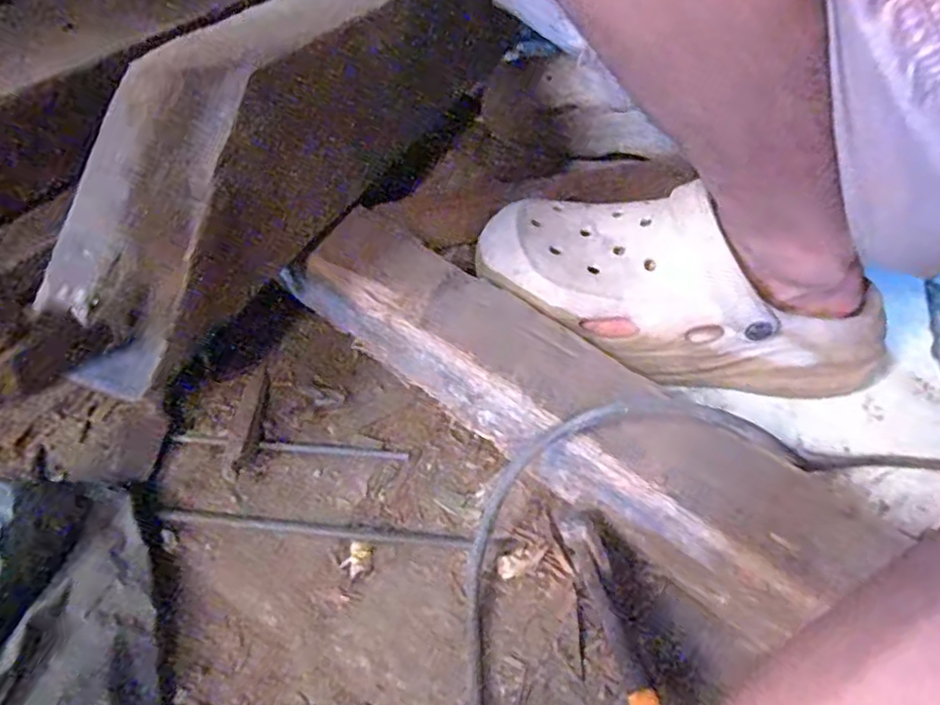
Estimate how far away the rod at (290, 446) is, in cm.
38.1
